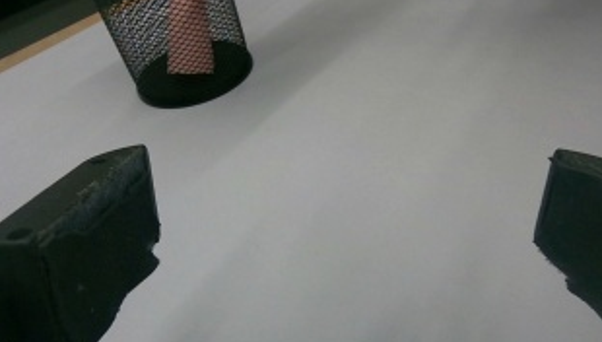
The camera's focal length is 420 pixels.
Which has the lower depth value, the pink handle at (185, 12) or point (313, 288)? point (313, 288)
Estimate depth: point (449, 292). Measure in m. 0.148 m
Okay, how far behind point (558, 284) does point (115, 37) sit? Measure in m. 0.122 m
